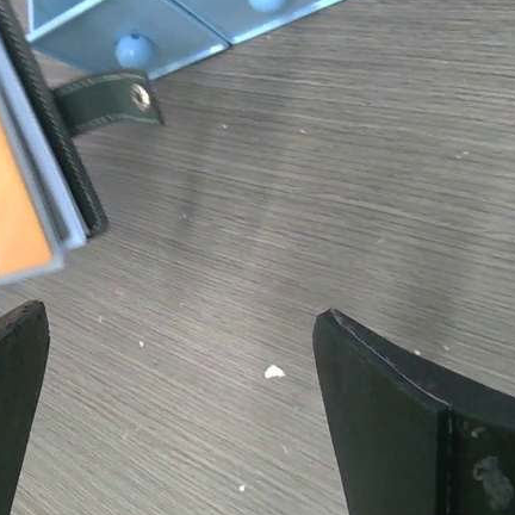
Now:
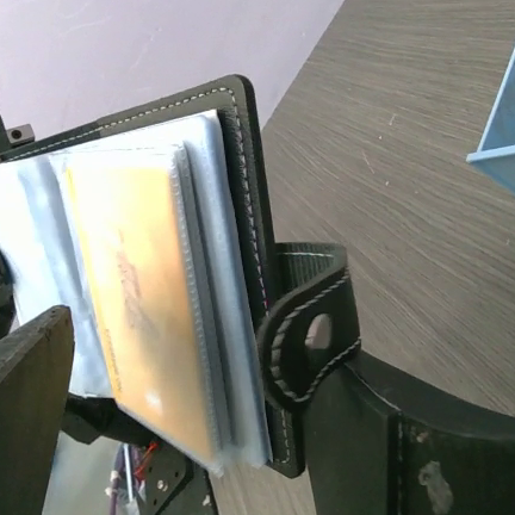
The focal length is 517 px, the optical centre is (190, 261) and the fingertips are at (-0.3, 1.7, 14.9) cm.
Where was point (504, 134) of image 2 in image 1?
[46, 10]
